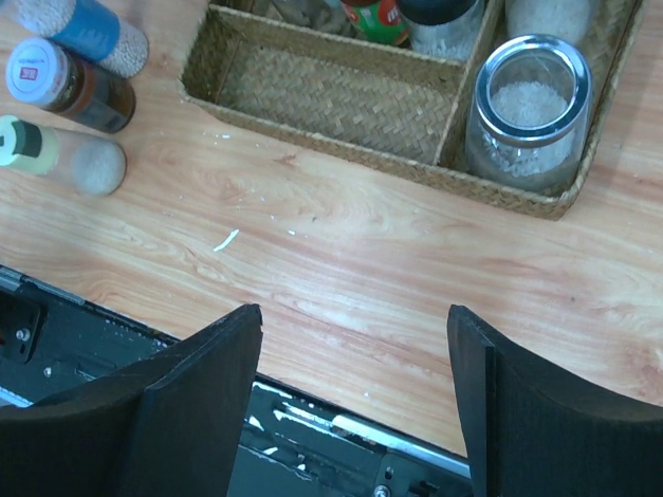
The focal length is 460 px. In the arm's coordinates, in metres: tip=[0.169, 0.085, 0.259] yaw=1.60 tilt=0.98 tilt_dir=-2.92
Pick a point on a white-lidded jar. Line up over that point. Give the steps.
White-lidded jar: pixel (71, 158)
Going straight down, the gripper lands at: (444, 299)
Offset right in the image: about -0.351 m
Offset up in the image: about 0.133 m
Image right, in the arm's axes = (cos(yaw), sin(yaw)) = (cos(1.60), sin(1.60)) = (-0.029, 1.000)
Image up, in the arm's axes = (-sin(yaw), cos(yaw)) = (-1.000, -0.029)
Move = offset right * image right + offset up * image up = -0.351 * (-0.029, 1.000) + 0.133 * (-1.000, -0.029) = (-0.123, -0.355) m
Target = tip + move = (0.169, 0.085) + (-0.123, -0.355) = (0.046, -0.270) m
Length of the move = sqrt((-0.123)^2 + (-0.355)^2) = 0.376 m
Lined up to begin with (within 0.02 m)? 0.376 >= 0.02, so no
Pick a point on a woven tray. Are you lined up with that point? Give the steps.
Woven tray: pixel (364, 100)
Going straight down, the gripper lands at: (444, 299)
Offset right in the image: about -0.072 m
Offset up in the image: about 0.182 m
Image right, in the arm's axes = (cos(yaw), sin(yaw)) = (cos(1.60), sin(1.60)) = (-0.029, 1.000)
Image up, in the arm's axes = (-sin(yaw), cos(yaw)) = (-1.000, -0.029)
Move = offset right * image right + offset up * image up = -0.072 * (-0.029, 1.000) + 0.182 * (-1.000, -0.029) = (-0.180, -0.077) m
Target = tip + move = (0.169, 0.085) + (-0.180, -0.077) = (-0.011, 0.008) m
Length of the move = sqrt((-0.180)^2 + (-0.077)^2) = 0.196 m
Lined up (within 0.02 m)? 0.196 >= 0.02, so no
